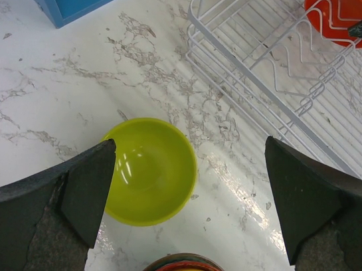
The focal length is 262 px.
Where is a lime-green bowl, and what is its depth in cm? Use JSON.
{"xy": [149, 172], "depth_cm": 31.7}
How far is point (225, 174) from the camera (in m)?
0.35
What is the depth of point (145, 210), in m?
0.28
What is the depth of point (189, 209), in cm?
32.7
